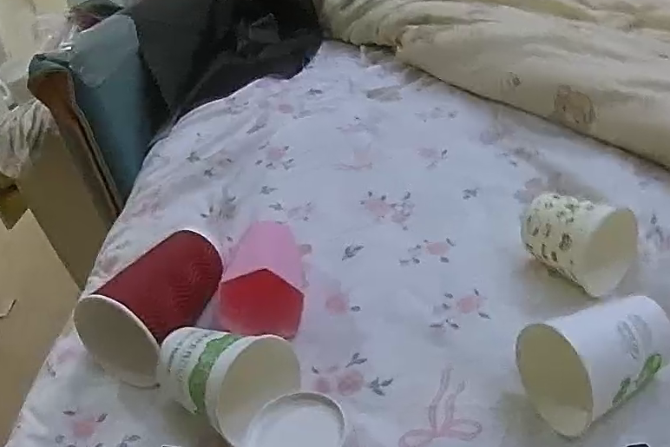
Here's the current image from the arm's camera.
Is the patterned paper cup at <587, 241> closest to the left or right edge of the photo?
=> Right.
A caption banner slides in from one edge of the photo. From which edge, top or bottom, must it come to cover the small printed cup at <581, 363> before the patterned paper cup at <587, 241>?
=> Bottom.
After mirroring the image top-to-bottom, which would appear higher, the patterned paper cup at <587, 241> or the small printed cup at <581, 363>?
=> The small printed cup.
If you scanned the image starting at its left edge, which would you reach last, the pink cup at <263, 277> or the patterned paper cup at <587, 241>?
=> The patterned paper cup.
